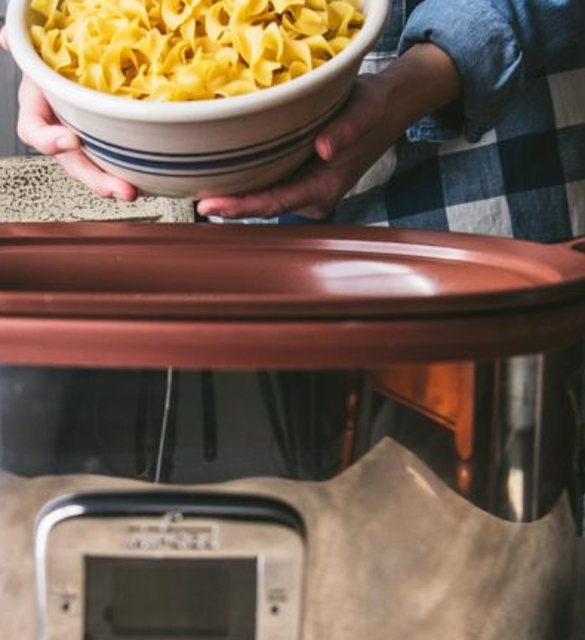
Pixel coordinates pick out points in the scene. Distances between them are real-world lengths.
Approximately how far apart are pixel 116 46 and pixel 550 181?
457 millimetres

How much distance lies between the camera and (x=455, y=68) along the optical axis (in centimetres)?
94

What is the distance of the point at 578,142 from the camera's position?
1.13m

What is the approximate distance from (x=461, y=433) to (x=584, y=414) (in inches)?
4.3

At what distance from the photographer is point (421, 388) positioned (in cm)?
53

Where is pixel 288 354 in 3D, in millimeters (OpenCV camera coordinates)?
(-2, 13, 510)

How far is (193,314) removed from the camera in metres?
0.50

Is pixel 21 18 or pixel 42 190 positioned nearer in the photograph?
pixel 21 18

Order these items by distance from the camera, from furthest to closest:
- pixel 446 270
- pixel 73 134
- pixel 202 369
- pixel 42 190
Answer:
pixel 42 190
pixel 73 134
pixel 446 270
pixel 202 369

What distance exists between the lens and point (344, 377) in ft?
1.71

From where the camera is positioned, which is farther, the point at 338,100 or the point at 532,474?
the point at 338,100

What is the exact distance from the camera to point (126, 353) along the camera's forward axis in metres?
0.50

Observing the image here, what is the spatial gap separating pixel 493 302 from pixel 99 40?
0.35 m

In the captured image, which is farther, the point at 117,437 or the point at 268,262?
the point at 268,262

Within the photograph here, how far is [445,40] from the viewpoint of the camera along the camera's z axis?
931 mm

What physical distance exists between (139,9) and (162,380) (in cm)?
36

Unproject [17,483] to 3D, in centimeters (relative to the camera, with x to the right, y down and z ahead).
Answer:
(-10, 6, 51)

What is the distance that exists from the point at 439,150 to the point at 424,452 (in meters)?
0.58

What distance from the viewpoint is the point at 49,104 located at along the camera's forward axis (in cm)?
89

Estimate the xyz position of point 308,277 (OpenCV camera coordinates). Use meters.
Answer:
(0.01, -0.02, 0.75)

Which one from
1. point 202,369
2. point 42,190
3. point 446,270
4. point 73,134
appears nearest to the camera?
point 202,369

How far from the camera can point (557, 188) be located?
1.12 m

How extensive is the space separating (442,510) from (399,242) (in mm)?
231
